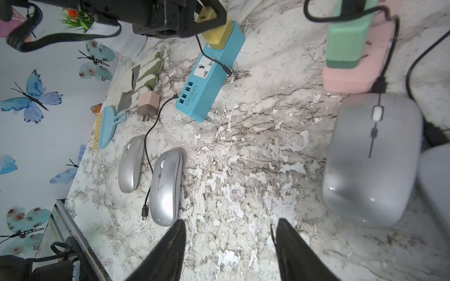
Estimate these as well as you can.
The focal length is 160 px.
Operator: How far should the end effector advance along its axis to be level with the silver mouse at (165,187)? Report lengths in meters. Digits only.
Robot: 0.121
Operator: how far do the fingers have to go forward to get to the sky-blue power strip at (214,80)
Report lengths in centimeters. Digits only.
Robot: 19.7
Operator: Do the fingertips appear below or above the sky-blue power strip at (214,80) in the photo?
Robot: Below.
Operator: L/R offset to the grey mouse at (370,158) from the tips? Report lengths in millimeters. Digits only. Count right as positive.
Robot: 118
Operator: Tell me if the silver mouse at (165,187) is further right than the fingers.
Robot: No.
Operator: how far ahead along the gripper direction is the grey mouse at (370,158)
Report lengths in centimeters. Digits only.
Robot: 4.8
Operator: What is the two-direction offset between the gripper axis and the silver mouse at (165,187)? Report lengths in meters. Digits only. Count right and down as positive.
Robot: (-0.094, 0.080)
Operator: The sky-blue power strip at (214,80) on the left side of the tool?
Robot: Yes.
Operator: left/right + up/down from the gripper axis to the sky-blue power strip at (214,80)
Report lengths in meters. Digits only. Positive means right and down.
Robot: (-0.021, -0.056)
